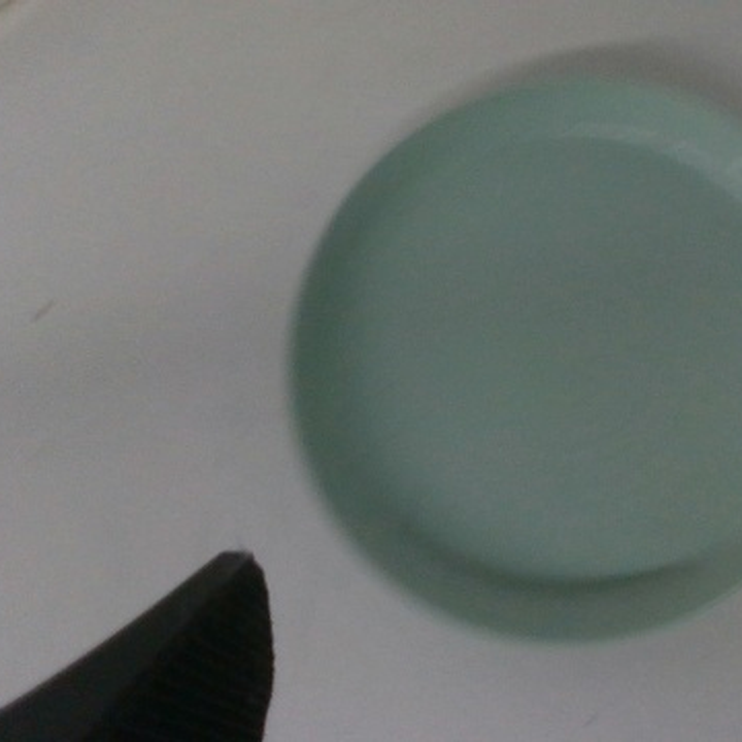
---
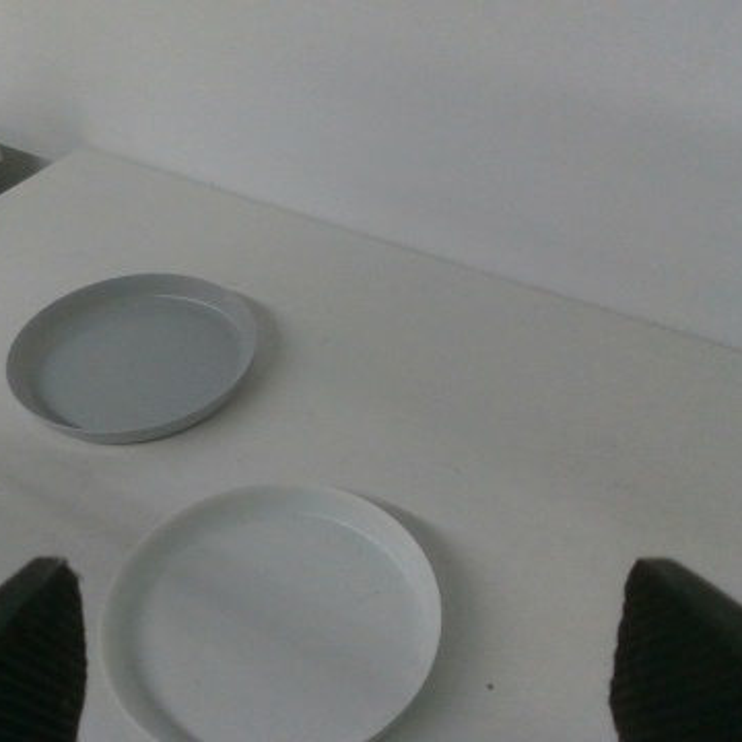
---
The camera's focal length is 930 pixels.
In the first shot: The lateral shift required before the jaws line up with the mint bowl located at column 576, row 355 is 0.021m to the right.
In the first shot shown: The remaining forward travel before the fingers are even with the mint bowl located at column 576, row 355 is 0.204m.
